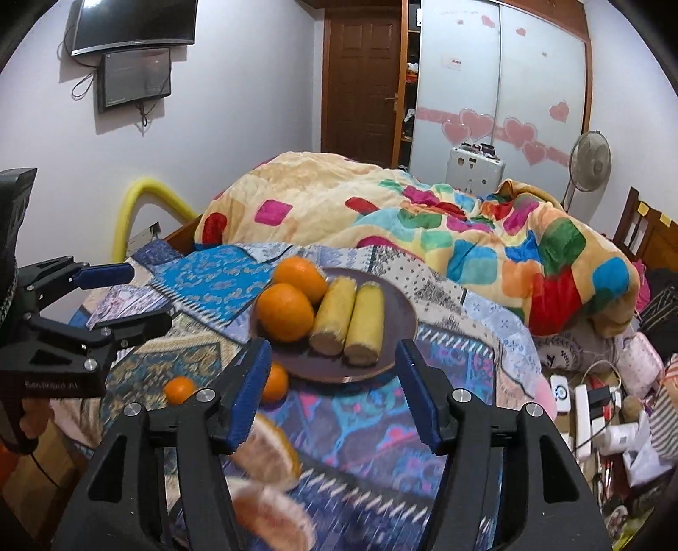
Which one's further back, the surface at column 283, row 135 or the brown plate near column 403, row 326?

The surface at column 283, row 135, it's more distant.

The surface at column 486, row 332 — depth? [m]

Around 0.306 m.

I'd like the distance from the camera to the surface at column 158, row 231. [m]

Depth: 1.218 m.

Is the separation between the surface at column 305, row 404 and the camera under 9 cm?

No

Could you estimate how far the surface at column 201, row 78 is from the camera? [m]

Somewhere near 1.064 m.

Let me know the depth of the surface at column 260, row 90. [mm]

That's 1588 mm.

